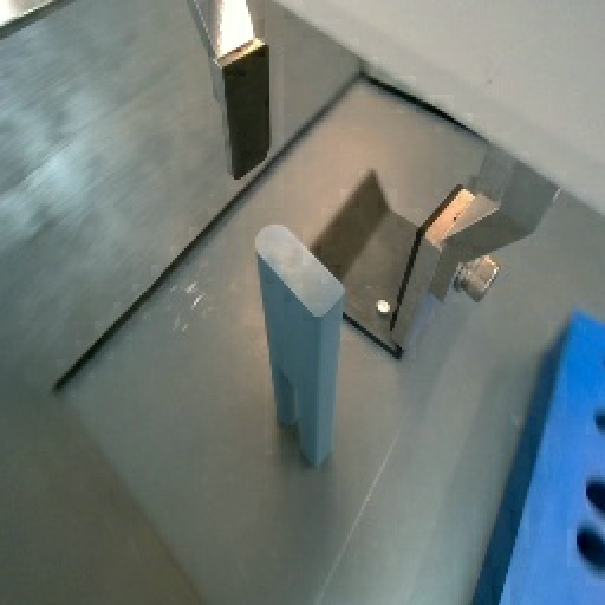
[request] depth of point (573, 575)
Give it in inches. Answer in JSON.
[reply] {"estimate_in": 8.1}
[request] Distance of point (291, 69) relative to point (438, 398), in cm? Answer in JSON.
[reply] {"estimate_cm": 35.6}
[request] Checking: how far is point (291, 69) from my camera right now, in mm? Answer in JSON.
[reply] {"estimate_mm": 478}
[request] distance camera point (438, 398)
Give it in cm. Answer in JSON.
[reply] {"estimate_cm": 31.2}
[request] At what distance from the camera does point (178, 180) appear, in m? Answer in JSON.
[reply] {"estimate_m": 0.386}
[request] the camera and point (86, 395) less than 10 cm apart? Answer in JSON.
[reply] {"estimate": false}
